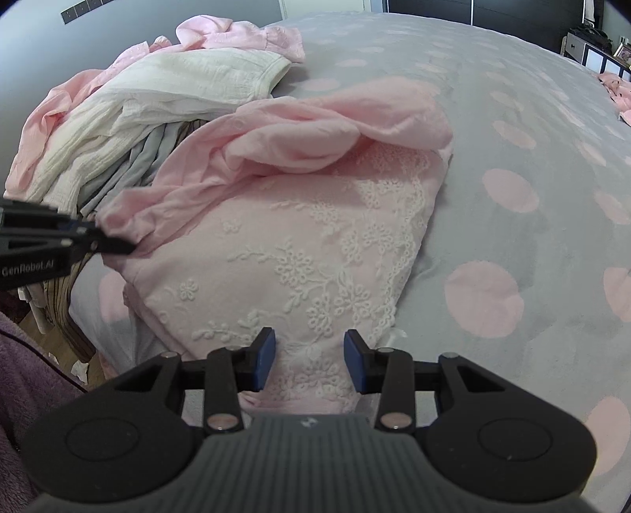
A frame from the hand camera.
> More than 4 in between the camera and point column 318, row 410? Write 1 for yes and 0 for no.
1
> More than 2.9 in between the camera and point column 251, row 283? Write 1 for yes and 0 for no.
1
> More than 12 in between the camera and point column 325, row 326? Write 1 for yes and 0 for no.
0
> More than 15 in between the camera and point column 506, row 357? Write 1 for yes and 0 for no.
0
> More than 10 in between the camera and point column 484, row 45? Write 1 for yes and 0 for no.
1
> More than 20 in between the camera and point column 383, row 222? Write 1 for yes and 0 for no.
0
